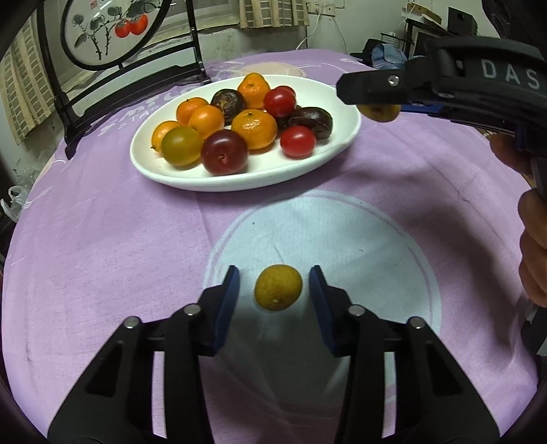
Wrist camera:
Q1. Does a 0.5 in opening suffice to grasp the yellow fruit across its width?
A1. Nope

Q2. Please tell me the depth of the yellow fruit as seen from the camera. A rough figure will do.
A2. Roughly 4 in.

